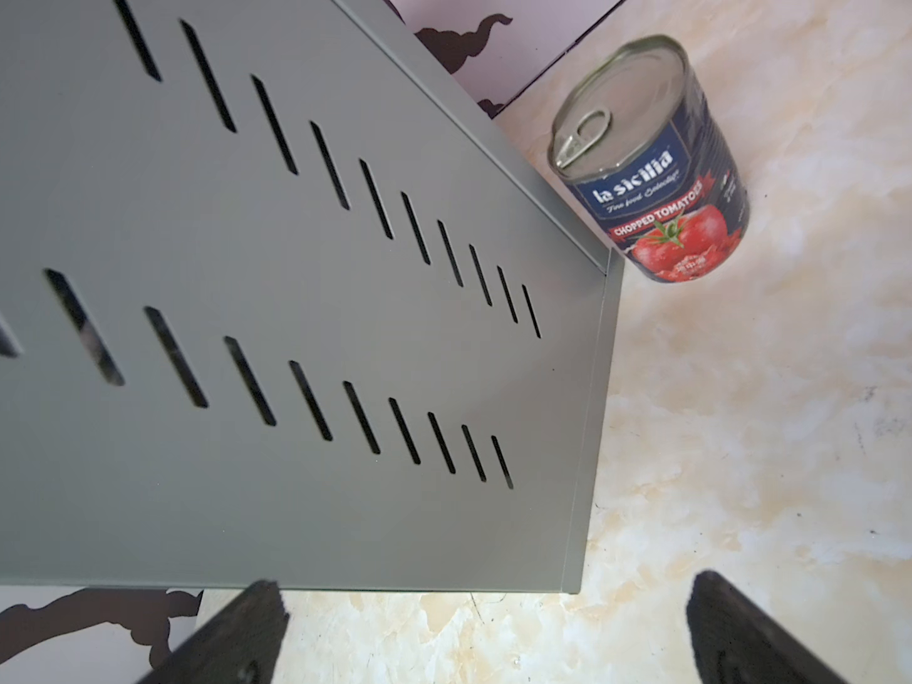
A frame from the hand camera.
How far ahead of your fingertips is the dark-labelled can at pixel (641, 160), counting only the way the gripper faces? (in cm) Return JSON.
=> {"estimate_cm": 14.7}
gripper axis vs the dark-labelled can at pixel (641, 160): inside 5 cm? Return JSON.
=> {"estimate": false}
